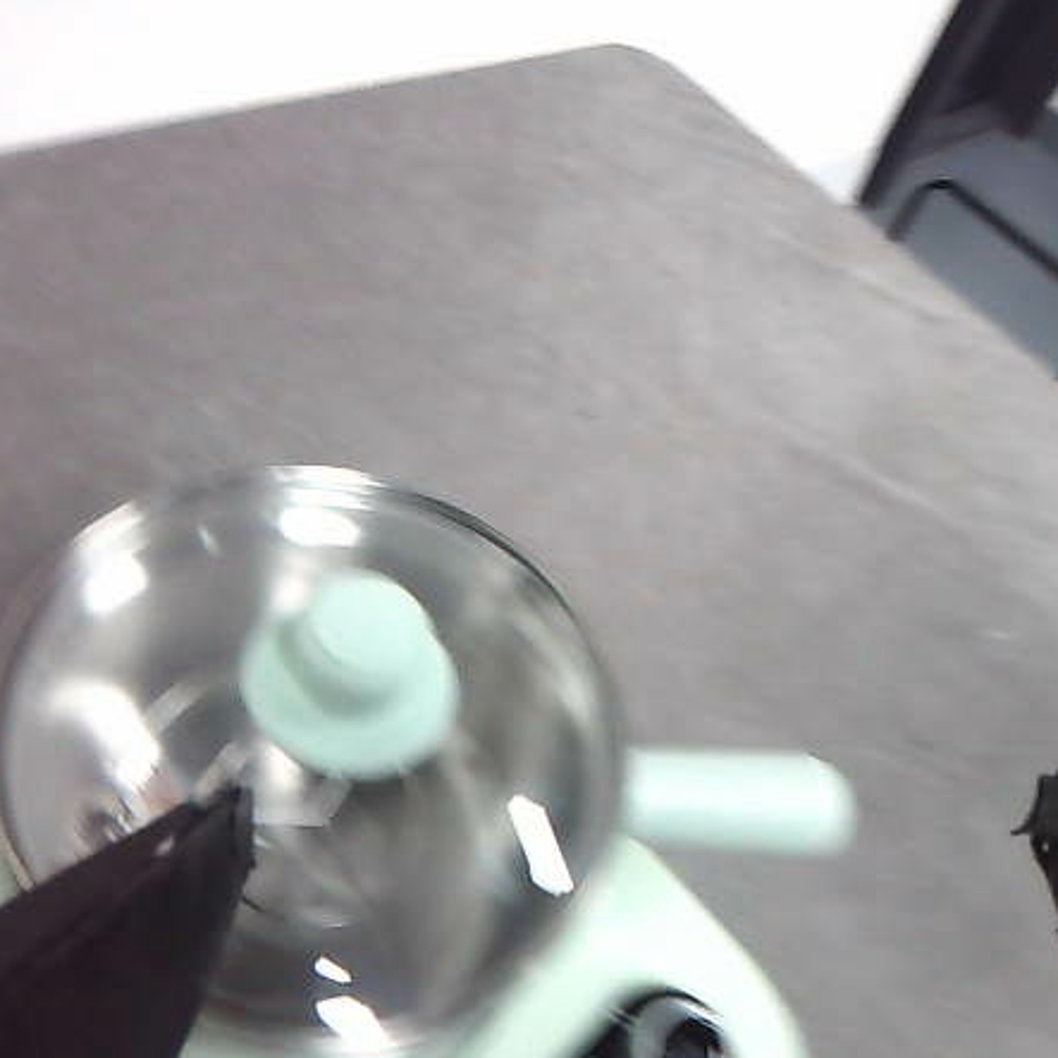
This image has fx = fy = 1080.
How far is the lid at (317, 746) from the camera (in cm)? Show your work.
Real size ≈ 15.5 cm
Endpoints: (60, 559), (554, 919)
Size in pixels = √((554 − 60)² + (919 − 559)²) = 611 px
Distance from the camera = focal length × real size ÷ size in pixels = 1080 × 15.5 ÷ 611 = 27.4 cm
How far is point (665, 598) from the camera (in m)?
0.538
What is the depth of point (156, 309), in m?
0.529
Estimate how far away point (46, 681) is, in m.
0.263
